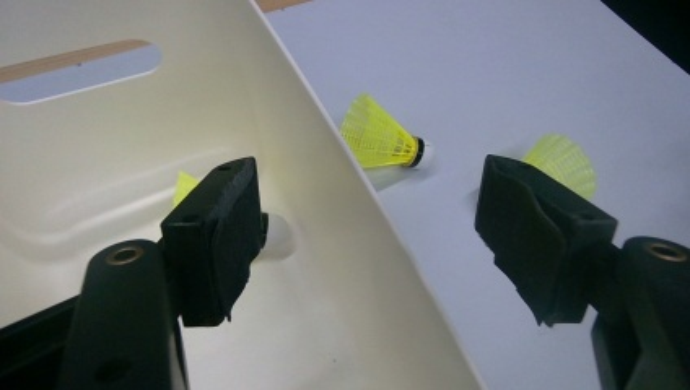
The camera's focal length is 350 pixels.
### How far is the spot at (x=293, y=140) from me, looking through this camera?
19.5 cm

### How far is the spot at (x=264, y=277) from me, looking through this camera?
25.3 cm

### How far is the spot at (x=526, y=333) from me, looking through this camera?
26.7 cm

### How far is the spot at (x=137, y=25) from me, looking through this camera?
18.5 cm

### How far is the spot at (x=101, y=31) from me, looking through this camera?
18.0 cm

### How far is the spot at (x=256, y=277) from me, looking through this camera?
25.3 cm

